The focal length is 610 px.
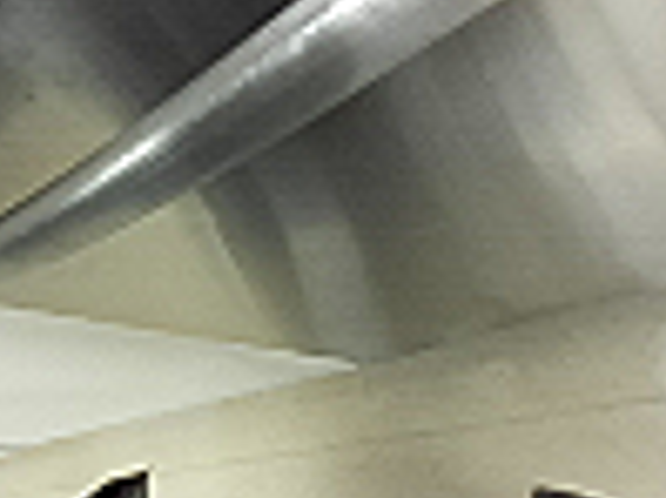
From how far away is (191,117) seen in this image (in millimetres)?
186

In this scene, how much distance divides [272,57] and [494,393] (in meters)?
0.812

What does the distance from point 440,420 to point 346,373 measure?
0.602 ft

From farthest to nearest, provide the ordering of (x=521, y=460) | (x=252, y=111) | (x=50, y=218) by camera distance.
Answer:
1. (x=521, y=460)
2. (x=50, y=218)
3. (x=252, y=111)

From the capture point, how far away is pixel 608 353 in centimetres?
83.3

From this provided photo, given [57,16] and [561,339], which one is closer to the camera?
[57,16]

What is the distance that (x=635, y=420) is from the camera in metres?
0.800

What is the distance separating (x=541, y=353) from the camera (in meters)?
0.876

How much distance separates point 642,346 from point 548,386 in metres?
0.126

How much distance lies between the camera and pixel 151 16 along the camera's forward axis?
8.01 inches

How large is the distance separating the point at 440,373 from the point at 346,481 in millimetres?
238

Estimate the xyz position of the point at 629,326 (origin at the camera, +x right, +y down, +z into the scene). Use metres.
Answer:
(0.375, 0.099, 0.829)

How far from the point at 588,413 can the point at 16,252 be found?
2.532ft

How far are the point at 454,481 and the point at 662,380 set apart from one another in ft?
0.996

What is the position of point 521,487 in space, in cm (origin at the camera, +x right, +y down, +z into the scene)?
(24.5, 31.6, 84.4)

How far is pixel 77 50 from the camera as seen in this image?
214mm

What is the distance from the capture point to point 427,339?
78.3cm

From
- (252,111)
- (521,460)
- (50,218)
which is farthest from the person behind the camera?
(521,460)

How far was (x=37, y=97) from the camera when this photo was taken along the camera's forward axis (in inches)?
9.07

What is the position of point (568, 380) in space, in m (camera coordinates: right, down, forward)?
(0.308, 0.174, 0.851)

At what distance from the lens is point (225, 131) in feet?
0.597

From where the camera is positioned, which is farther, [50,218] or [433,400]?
[433,400]
